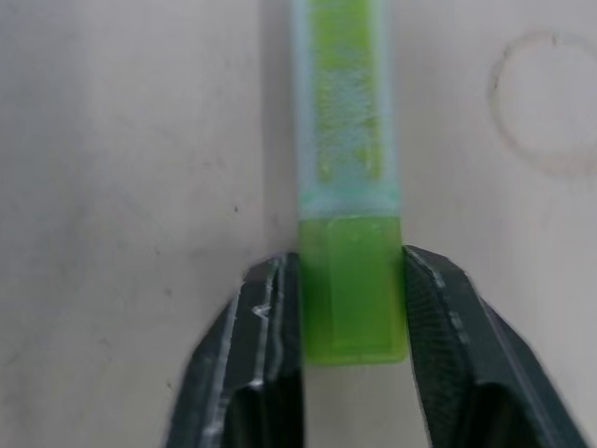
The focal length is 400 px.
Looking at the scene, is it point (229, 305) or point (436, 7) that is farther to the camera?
point (436, 7)

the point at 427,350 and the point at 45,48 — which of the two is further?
the point at 45,48

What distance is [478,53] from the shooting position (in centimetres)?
11.8

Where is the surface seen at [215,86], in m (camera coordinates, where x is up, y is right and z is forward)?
(0.037, -0.022, 0.107)

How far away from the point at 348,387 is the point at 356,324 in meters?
0.018

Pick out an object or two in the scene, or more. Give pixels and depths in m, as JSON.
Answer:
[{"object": "table", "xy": [107, 181], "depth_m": 0.101}, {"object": "highlighter", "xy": [349, 181], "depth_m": 0.091}]

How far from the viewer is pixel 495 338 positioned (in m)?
0.064

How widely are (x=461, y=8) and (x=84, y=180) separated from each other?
11.9 cm

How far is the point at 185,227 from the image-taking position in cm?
10.1

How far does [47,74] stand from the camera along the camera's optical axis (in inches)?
4.05

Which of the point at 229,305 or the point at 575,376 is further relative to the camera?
the point at 575,376

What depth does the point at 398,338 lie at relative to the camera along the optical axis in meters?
0.088

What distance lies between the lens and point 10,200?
0.098m

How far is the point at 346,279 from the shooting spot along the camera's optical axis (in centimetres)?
8.9

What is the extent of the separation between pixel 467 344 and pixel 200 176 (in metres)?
0.074

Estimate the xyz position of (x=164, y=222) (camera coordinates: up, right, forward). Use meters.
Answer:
(0.000, -0.034, 0.101)

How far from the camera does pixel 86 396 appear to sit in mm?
93
